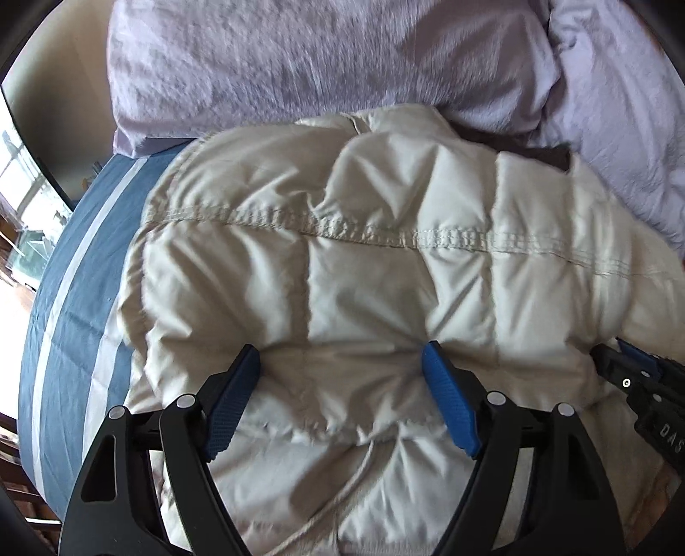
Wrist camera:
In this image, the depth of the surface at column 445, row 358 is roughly 3.9 inches.
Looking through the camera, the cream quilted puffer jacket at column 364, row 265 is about 4.6 inches away.
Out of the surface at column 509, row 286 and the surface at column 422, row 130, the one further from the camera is the surface at column 422, row 130.
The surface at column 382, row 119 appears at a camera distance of 8.4 inches.
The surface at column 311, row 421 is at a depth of 4.0 inches.
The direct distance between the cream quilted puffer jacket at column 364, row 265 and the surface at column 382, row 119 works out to 6.9 inches.
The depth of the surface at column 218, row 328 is 4.5 inches.
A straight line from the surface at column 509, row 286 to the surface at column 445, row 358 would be 1.7 inches long.
